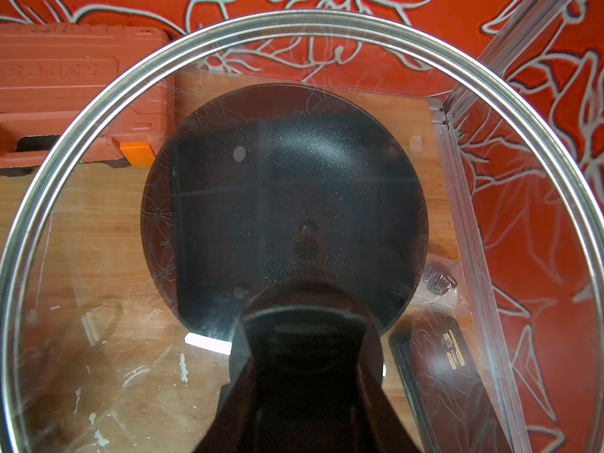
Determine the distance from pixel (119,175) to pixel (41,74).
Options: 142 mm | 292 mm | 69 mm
142 mm
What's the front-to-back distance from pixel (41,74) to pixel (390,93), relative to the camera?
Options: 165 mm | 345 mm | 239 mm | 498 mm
165 mm
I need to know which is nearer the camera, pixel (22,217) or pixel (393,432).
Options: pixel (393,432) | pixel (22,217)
pixel (393,432)
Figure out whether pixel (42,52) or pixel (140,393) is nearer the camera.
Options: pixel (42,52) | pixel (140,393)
pixel (140,393)
